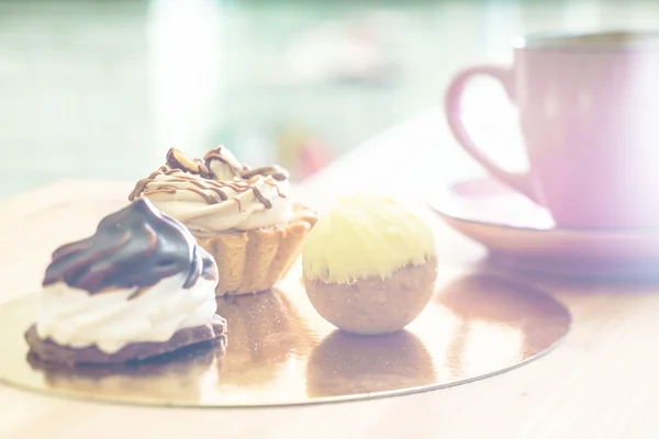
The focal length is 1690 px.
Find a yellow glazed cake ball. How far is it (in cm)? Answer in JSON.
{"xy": [369, 265], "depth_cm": 51.2}
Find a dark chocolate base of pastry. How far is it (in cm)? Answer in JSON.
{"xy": [129, 350], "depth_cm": 47.4}
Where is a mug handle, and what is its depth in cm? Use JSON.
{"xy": [465, 135], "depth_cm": 66.4}
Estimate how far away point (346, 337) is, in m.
0.514
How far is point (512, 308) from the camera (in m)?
0.557
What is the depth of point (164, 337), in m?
0.479
